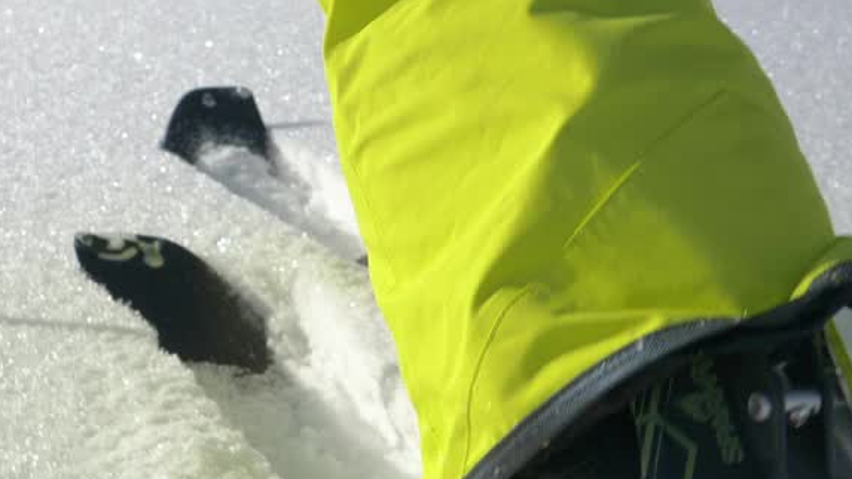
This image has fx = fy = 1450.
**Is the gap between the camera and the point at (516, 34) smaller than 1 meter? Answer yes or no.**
yes

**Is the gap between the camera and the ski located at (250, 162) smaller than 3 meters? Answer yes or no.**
yes

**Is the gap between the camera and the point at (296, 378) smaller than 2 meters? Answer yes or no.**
yes

